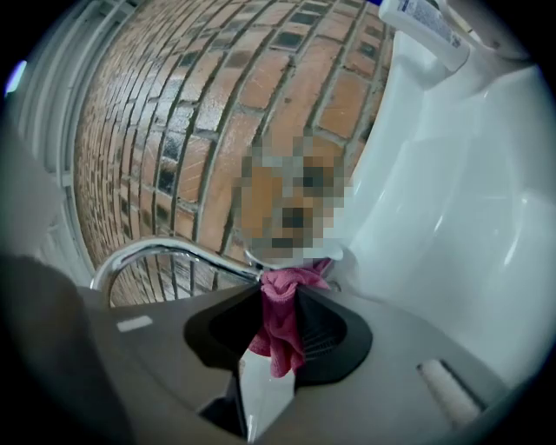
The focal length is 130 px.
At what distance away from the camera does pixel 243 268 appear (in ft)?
0.493

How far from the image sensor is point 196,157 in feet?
0.589

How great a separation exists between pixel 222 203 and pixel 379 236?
21.9 cm

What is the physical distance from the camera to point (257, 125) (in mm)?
158

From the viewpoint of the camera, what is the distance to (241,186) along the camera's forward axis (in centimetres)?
18.7

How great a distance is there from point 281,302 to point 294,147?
178mm

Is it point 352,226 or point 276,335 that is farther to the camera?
point 352,226

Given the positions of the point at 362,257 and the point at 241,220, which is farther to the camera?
the point at 241,220

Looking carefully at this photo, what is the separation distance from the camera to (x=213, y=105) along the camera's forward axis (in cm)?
15.2

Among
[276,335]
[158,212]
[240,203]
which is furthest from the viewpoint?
[158,212]

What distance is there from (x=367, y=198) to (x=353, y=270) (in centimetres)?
9.2

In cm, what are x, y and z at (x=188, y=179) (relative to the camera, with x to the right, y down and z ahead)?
(-15.3, -7.0, 19.2)

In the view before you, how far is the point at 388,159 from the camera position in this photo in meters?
0.128

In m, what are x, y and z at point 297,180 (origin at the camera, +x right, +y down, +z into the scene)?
(0.022, -0.049, 0.156)

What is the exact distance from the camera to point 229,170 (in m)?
0.182

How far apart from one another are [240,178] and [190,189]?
0.314 feet

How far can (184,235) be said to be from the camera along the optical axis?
0.227 meters

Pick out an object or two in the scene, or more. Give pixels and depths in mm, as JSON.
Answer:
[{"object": "cloth", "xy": [282, 326], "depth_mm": 95}, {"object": "faucet", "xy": [166, 249], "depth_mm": 133}]
